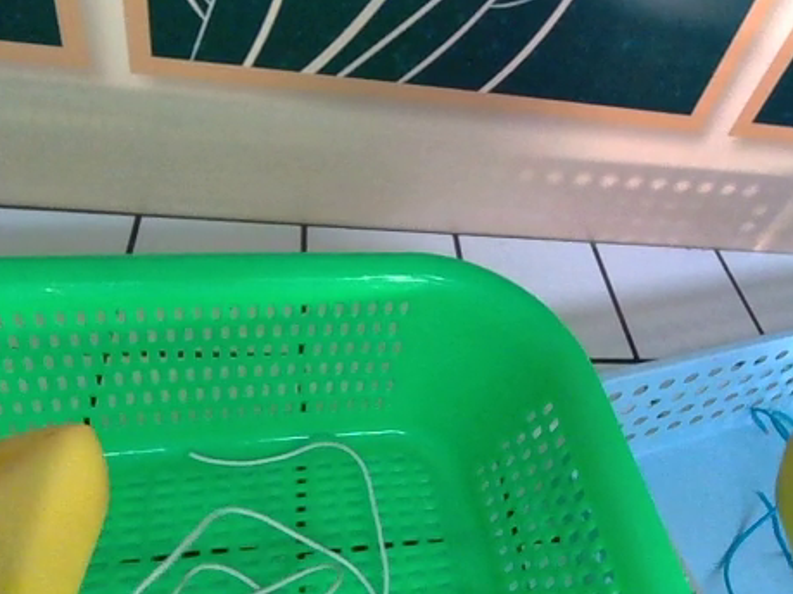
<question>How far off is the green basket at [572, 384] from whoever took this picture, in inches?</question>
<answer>around 10.8 inches</answer>
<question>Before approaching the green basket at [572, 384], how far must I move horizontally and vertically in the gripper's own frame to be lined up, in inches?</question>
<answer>right by 2.2 inches / down by 4.4 inches</answer>
